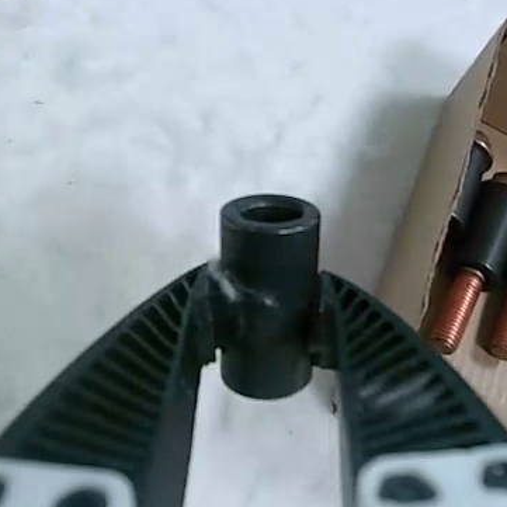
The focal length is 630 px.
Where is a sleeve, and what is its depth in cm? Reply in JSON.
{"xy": [270, 277], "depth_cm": 12.6}
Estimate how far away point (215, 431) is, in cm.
17.2
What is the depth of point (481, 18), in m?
0.295
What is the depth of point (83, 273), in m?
0.183
